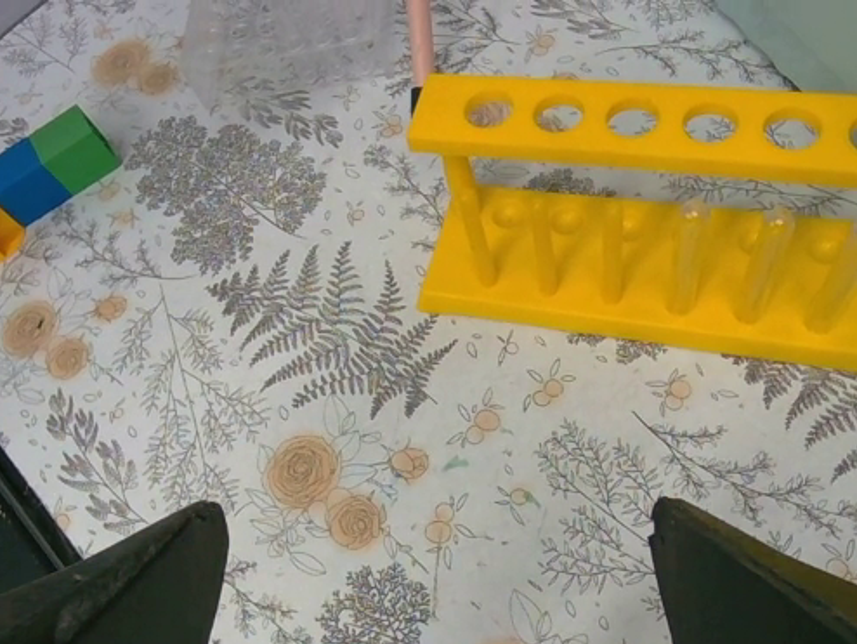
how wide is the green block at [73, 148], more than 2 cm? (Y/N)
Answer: Y
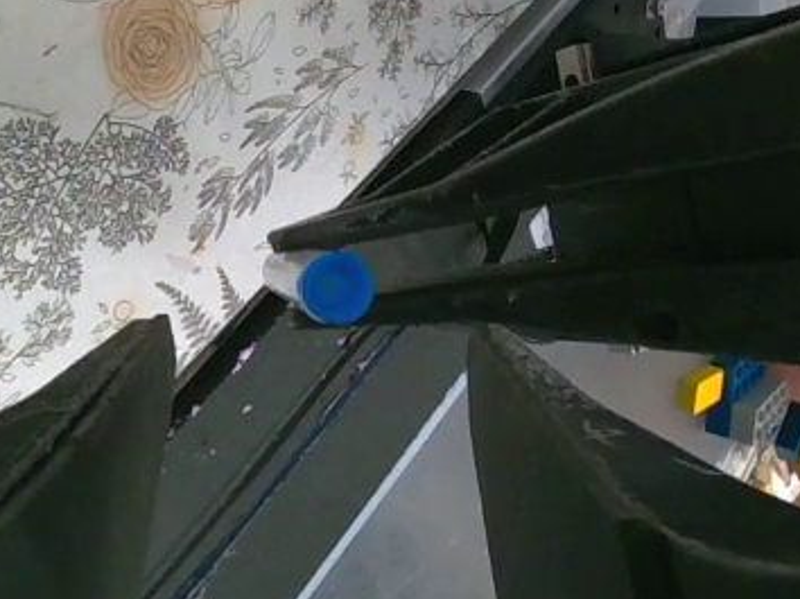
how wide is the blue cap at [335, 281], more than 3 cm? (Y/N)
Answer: N
